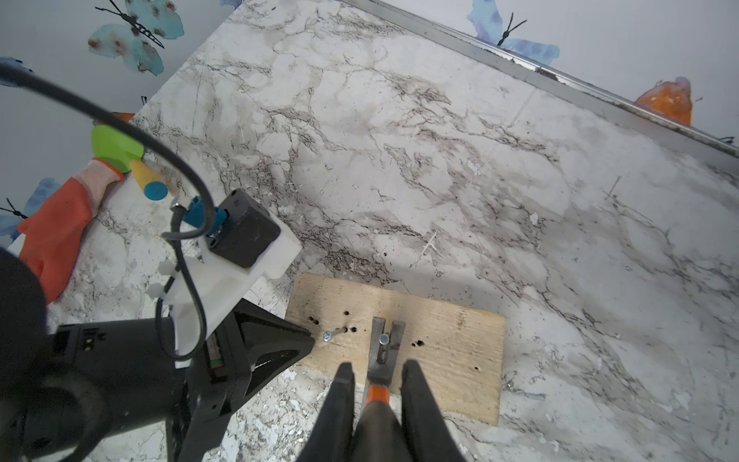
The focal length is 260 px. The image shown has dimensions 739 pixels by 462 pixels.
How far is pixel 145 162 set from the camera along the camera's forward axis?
401mm

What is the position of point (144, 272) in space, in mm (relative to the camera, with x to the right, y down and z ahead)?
(-305, 54, 346)

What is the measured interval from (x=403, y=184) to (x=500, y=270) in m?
0.14

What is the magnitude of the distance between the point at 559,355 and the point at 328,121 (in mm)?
365

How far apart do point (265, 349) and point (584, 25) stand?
44.7 cm

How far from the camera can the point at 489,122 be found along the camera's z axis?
32.0 cm

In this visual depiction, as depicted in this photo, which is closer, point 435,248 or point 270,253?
point 270,253

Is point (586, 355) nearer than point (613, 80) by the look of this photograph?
Yes

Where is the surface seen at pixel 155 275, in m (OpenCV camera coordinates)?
(-0.285, 0.056, 0.342)

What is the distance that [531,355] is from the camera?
0.24 m

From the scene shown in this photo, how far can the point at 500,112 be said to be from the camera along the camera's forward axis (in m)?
0.32

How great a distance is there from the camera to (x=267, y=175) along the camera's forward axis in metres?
0.35

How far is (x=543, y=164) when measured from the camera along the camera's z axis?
29.4 cm

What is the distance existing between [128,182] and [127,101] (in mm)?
183

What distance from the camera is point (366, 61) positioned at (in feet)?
1.25

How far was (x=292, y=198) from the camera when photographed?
0.34 m

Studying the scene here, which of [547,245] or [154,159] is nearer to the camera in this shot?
[547,245]
